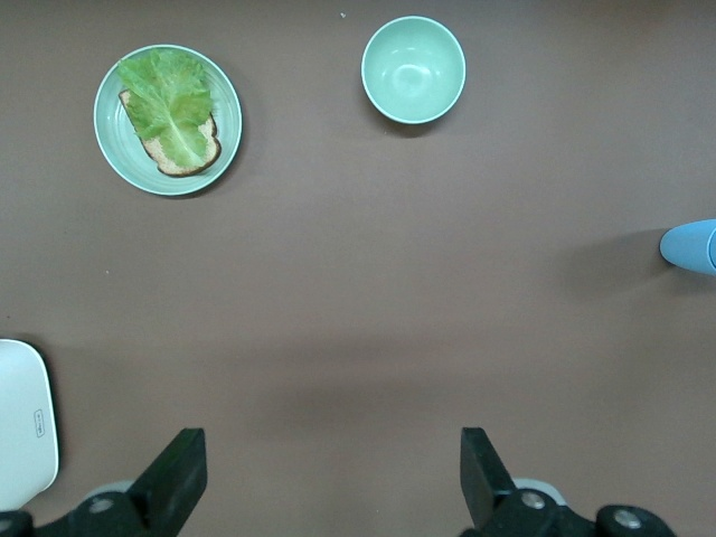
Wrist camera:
Input: What's the z-distance of the surface at 242,352 from the camera (mm)? Format: JSON
Output: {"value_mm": 640}
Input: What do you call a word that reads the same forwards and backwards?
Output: A word that reads the same in both directions is called a palindrome.
Input: Report the point-to-point distance between the surface at 299,138 and the surface at 643,104. (in mm) Format: JSON
Output: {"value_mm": 495}
Input: What's the length of the vector from the spot at 22,425 to the surface at 242,352 (mm)? Format: JSON
Output: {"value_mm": 289}
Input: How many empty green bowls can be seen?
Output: One
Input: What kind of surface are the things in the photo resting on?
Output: A plain brownish-grey surface
Input: Can you tell how far the surface at 290,510 is from the camera (mm)? Format: JSON
Output: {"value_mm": 664}
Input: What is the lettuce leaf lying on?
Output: The lettuce leaf is lying on a slice of bread.
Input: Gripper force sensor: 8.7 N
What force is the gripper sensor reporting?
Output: The gripper force sensor reports 8.7 N.
